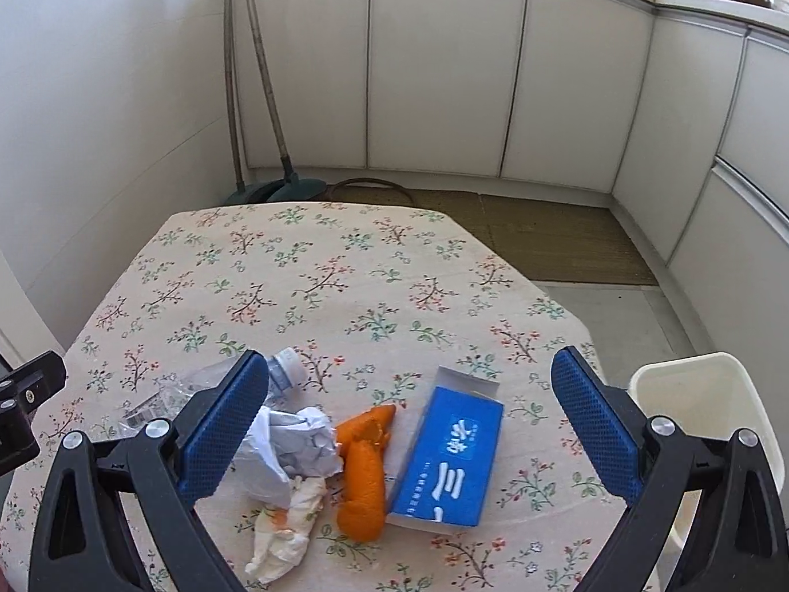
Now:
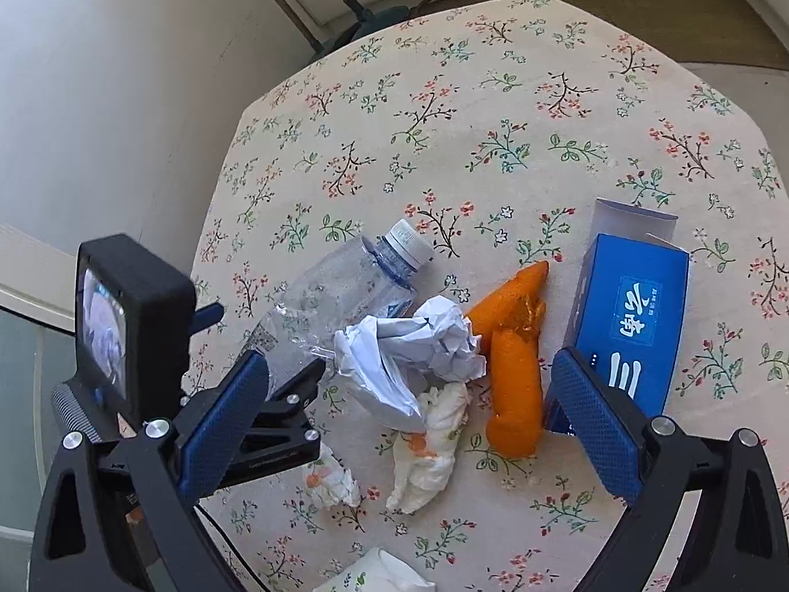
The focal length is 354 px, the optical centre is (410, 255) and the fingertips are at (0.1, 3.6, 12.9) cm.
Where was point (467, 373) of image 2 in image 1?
[327, 469]
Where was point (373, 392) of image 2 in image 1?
[261, 455]
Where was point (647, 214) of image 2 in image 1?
[477, 379]
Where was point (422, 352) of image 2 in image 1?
[296, 443]
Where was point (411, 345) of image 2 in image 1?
[290, 434]
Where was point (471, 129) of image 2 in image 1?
[355, 304]
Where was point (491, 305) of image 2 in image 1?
[349, 426]
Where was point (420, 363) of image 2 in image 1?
[290, 456]
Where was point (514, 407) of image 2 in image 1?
[364, 496]
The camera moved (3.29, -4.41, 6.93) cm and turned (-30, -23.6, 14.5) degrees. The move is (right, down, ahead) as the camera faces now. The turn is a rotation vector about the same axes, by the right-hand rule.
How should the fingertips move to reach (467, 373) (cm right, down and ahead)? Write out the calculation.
Same point in image 1: (327, 469)
Lens distortion: too large to triangulate
Estimated depth ≈ 18.9 cm
Right of the camera ≈ 3.2 cm
Down from the camera ≈ 6.6 cm
From the fingertips = (right, down, depth) - fingertips = (3.2, 6.6, 18.9) - (0.1, 3.6, 12.9) = (3.1, 3.0, 6.0) cm
If I closed now, would that point be between the fingertips? no
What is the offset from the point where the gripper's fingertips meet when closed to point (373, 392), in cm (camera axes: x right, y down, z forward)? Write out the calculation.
Same point in image 1: (261, 455)
Lens distortion: too large to triangulate
Estimated depth ≈ 15.6 cm
Right of the camera ≈ -1.7 cm
Down from the camera ≈ 6.4 cm
From the fingertips = (right, down, depth) - fingertips = (-1.7, 6.4, 15.6) - (0.1, 3.6, 12.9) = (-1.8, 2.8, 2.7) cm
If I closed now, would that point be between the fingertips? no
